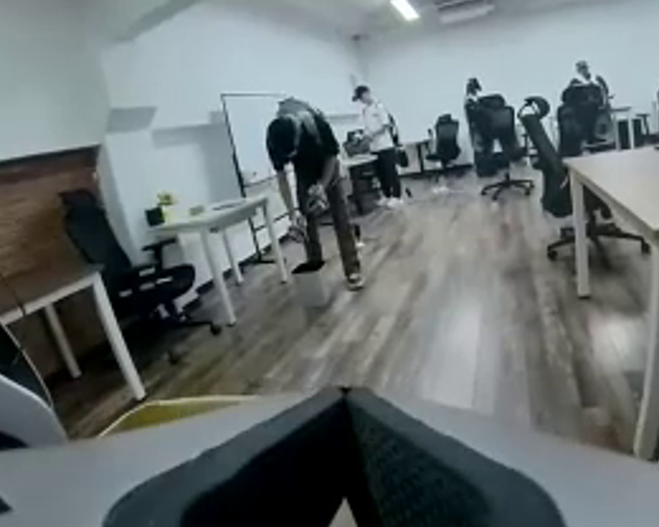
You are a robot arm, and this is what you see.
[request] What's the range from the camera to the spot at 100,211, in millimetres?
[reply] Around 2429 millimetres.
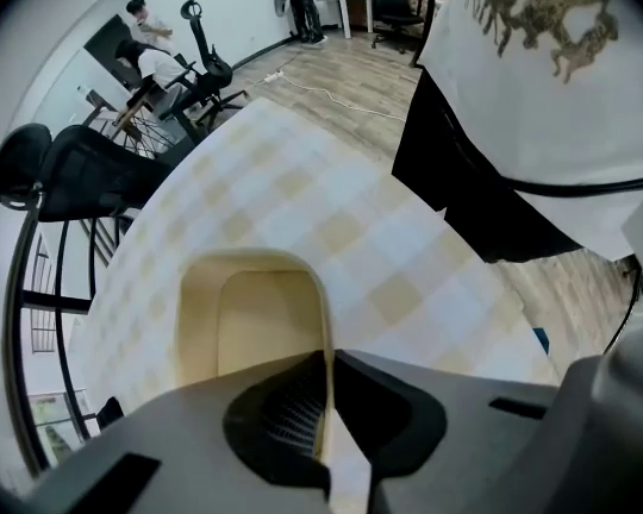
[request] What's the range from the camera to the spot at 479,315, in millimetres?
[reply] Around 116 millimetres.
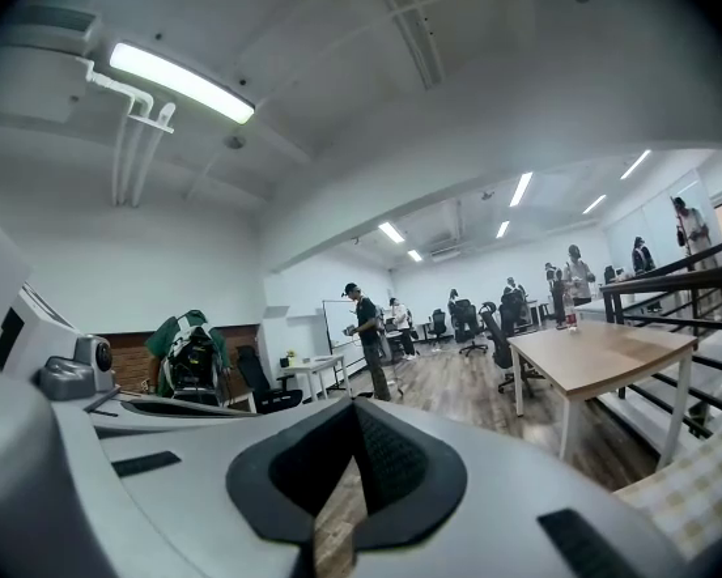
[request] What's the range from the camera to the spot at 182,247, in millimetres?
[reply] Around 1817 millimetres.
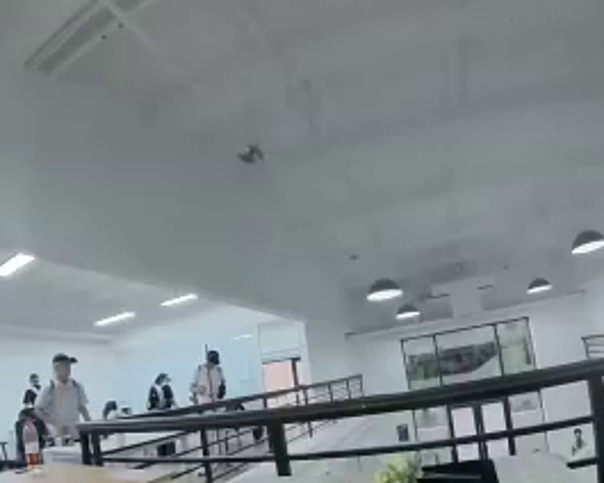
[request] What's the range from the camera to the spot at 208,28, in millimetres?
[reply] Around 2505 millimetres.
